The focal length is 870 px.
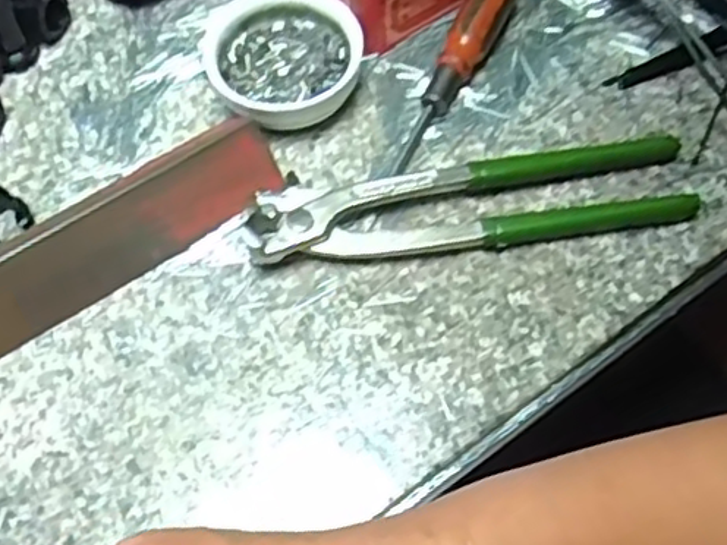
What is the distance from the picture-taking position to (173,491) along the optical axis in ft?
1.119

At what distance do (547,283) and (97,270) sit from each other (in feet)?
0.642

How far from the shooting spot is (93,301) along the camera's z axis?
1.228 feet

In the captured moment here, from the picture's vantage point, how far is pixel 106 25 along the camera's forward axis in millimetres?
461

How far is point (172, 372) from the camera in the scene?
1.201ft

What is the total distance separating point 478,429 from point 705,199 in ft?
0.516

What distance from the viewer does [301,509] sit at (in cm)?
33.6

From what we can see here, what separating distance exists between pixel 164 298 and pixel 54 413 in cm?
6.7

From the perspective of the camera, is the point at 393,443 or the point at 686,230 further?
the point at 686,230

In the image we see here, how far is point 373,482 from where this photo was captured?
13.41 inches

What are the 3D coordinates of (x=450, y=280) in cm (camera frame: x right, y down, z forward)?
(3.9, 0.4, 38.4)

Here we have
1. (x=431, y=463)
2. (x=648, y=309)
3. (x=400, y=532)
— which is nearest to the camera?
(x=400, y=532)

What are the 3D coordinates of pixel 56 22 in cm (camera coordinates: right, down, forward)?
(-15.5, -12.5, 45.0)

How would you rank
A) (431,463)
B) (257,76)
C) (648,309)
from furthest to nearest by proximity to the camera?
(257,76) → (648,309) → (431,463)

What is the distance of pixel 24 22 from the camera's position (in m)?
0.441

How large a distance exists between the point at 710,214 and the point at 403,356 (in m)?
0.158

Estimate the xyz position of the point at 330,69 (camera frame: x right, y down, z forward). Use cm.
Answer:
(-1.6, -9.7, 42.9)

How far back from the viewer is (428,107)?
41.8 cm

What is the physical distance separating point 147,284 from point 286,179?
0.081 meters

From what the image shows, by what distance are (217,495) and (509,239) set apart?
168 mm

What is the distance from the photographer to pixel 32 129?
1.410 ft

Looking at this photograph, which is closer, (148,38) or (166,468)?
(166,468)

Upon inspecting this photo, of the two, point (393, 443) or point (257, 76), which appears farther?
point (257, 76)
